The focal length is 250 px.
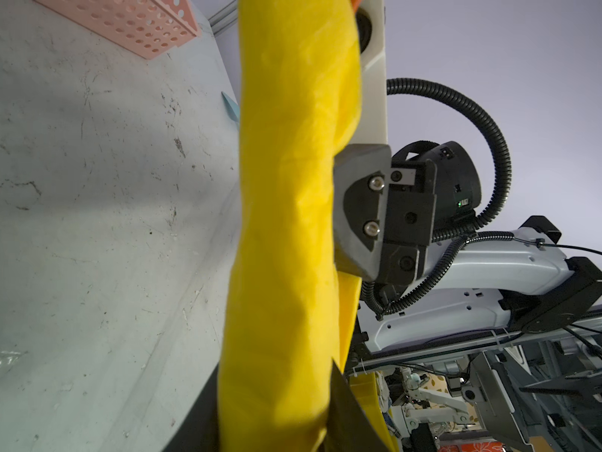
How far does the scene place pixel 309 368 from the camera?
62 mm

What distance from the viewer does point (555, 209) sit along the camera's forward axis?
2.150ft

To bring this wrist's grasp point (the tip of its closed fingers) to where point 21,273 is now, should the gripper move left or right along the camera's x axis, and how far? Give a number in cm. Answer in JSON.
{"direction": "left", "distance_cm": 16.6}

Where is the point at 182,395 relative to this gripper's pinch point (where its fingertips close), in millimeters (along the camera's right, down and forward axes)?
(-103, 99, 136)

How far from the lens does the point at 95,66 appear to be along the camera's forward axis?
247 mm

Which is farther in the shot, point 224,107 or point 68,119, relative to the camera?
point 224,107

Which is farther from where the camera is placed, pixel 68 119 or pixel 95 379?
pixel 68 119

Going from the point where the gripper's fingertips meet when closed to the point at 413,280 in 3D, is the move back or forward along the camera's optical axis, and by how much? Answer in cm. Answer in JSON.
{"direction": "forward", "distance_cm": 5.0}

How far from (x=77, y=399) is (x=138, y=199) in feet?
0.540

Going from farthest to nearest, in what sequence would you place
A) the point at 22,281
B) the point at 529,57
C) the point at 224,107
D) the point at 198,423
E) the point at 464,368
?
the point at 464,368, the point at 529,57, the point at 224,107, the point at 22,281, the point at 198,423

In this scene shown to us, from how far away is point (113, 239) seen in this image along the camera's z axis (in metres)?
0.210

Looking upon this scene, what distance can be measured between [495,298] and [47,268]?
18.68 inches

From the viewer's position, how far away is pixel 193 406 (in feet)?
0.224

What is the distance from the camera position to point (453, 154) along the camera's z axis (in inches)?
8.10

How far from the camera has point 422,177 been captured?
0.154 m

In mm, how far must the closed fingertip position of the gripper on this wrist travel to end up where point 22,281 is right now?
173

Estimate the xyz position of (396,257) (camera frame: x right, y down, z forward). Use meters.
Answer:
(0.051, 0.016, 0.145)

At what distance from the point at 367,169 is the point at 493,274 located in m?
0.257

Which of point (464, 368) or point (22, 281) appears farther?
point (464, 368)

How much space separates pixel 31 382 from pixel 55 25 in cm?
28.5

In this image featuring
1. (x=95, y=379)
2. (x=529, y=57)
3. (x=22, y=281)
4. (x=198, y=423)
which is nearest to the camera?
(x=198, y=423)

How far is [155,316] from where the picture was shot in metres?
0.228

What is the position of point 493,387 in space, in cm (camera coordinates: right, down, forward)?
(49.1, 38.8, 71.0)

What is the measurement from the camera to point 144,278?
22.9cm

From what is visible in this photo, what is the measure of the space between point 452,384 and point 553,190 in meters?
0.572

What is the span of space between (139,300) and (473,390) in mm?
967

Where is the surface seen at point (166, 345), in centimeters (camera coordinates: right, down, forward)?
(-12.8, 10.6, 23.1)
